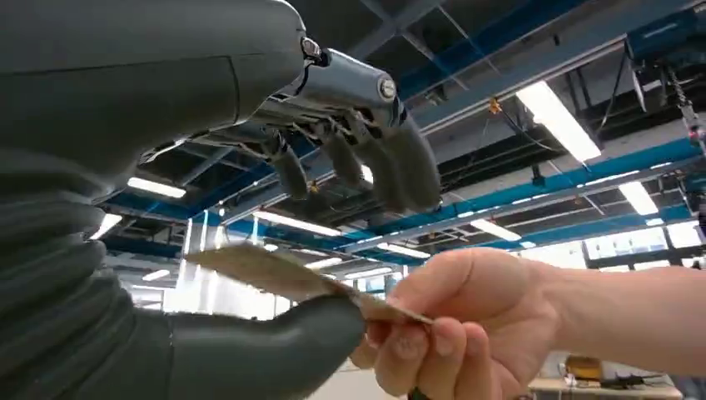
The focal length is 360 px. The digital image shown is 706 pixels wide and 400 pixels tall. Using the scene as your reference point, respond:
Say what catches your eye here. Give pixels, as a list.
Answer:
- card (283, 275)

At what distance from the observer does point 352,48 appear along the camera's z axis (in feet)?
7.41
